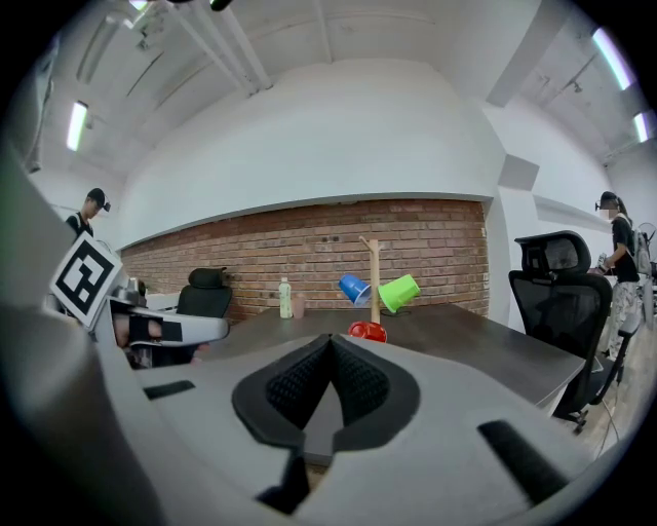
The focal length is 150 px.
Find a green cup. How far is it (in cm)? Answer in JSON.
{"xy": [400, 291], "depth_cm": 31.9}
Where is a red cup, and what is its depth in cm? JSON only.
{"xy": [361, 329], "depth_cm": 30.7}
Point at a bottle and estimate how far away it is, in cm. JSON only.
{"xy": [283, 289], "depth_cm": 80.6}
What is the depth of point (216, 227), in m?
1.157
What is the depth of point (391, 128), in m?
0.804
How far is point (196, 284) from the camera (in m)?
0.953
